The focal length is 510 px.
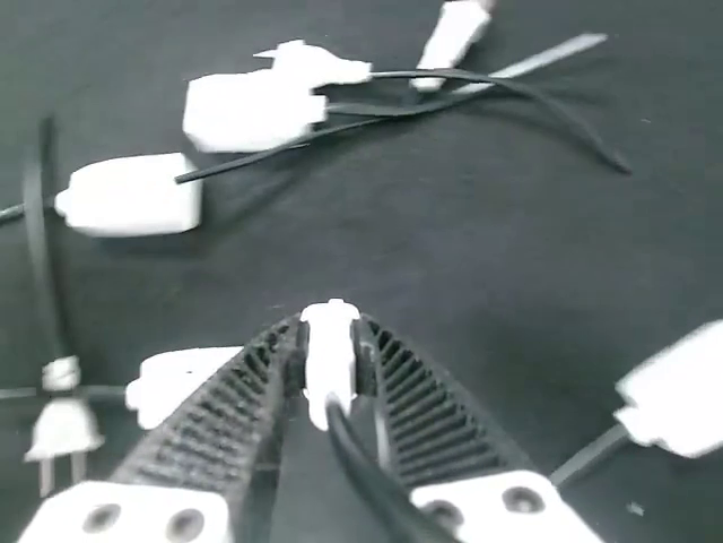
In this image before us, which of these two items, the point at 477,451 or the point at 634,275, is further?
the point at 634,275

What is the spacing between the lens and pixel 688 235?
0.710ft

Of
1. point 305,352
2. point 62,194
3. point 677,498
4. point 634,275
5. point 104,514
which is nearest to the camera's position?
point 104,514

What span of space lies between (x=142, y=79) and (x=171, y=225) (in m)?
0.091

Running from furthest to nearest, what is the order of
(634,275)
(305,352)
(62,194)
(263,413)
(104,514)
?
1. (62,194)
2. (634,275)
3. (305,352)
4. (263,413)
5. (104,514)

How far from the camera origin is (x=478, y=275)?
21.8cm

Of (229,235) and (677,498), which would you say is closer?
(677,498)

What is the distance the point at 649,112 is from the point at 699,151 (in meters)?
0.028

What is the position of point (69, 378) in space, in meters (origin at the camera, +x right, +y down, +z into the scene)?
(-0.119, 0.047, 0.215)

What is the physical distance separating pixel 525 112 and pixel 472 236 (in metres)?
0.067

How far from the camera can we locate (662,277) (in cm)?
21.2

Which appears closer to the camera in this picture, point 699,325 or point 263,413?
point 263,413

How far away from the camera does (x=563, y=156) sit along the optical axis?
0.759 ft

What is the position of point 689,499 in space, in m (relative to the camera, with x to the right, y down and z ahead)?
(0.123, 0.086, 0.188)

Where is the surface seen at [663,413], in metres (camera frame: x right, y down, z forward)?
(0.109, 0.052, 0.181)

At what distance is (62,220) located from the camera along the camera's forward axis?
24.0 centimetres

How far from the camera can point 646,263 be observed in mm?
215

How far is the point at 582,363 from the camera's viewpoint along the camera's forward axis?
0.205 m

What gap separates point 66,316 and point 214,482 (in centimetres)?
18.0

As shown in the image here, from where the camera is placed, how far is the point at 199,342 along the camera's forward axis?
219 mm

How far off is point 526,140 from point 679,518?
162 millimetres

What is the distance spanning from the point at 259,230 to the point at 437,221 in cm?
8.0

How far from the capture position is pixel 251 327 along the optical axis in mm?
219
